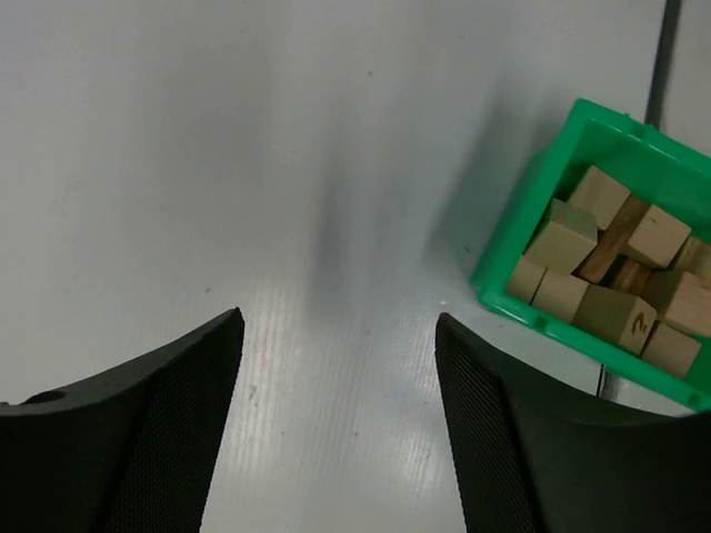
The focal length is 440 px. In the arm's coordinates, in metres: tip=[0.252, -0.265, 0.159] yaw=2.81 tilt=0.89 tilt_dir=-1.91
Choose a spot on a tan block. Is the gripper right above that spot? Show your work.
Tan block: at (567, 238)
Going straight down, the gripper lands at: (346, 296)
Gap right in the picture: about 0.128 m
Gap up in the picture: about 0.038 m
Picture right, in the arm's axes = (cos(yaw), sin(yaw)) = (cos(2.81), sin(2.81)) = (-0.946, 0.326)
Picture up, in the arm's axes = (-sin(yaw), cos(yaw)) = (-0.326, -0.946)
Move = gap right * picture right + gap up * picture up = 0.128 * (-0.946, 0.326) + 0.038 * (-0.326, -0.946) = (-0.133, 0.006) m
Goal = tip + move = (0.252, -0.265) + (-0.133, 0.006) = (0.119, -0.259) m
Length of the move = sqrt((-0.133)^2 + 0.006^2) = 0.133 m
Lined up (within 0.02 m)? 0.133 >= 0.02, so no
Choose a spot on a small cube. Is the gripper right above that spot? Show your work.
Small cube: at (670, 350)
Going straight down, the gripper lands at: (346, 296)
Gap right in the picture: about 0.203 m
Gap up in the picture: about -0.030 m
Picture right, in the arm's axes = (cos(yaw), sin(yaw)) = (cos(2.81), sin(2.81)) = (-0.946, 0.326)
Picture up, in the arm's axes = (-sin(yaw), cos(yaw)) = (-0.326, -0.946)
Move = gap right * picture right + gap up * picture up = 0.203 * (-0.946, 0.326) + (-0.030) * (-0.326, -0.946) = (-0.182, 0.095) m
Goal = tip + move = (0.252, -0.265) + (-0.182, 0.095) = (0.070, -0.170) m
Length of the move = sqrt((-0.182)^2 + 0.095^2) = 0.205 m
Lined up (within 0.02 m)? 0.205 >= 0.02, so no
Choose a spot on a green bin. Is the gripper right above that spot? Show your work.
Green bin: at (660, 169)
Going straight down, the gripper lands at: (346, 296)
Gap right in the picture: about 0.173 m
Gap up in the picture: about 0.074 m
Picture right, in the arm's axes = (cos(yaw), sin(yaw)) = (cos(2.81), sin(2.81)) = (-0.946, 0.326)
Picture up, in the arm's axes = (-sin(yaw), cos(yaw)) = (-0.326, -0.946)
Move = gap right * picture right + gap up * picture up = 0.173 * (-0.946, 0.326) + 0.074 * (-0.326, -0.946) = (-0.188, -0.014) m
Goal = tip + move = (0.252, -0.265) + (-0.188, -0.014) = (0.064, -0.279) m
Length of the move = sqrt((-0.188)^2 + (-0.014)^2) = 0.189 m
Lined up (within 0.02 m)? 0.189 >= 0.02, so no
